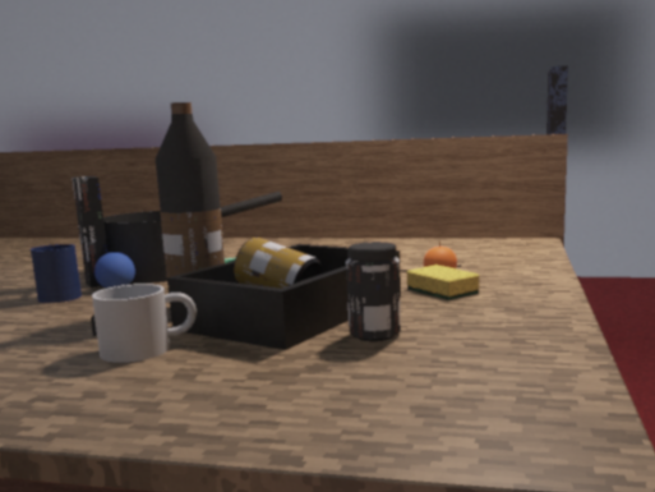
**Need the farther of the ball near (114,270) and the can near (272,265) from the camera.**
the ball

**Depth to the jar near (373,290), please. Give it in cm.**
80.3cm

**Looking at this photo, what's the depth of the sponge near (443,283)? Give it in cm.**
100.8cm

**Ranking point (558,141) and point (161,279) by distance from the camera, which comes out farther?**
point (558,141)

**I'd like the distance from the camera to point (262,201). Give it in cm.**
138.4cm

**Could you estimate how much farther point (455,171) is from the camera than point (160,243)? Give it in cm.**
34.7cm

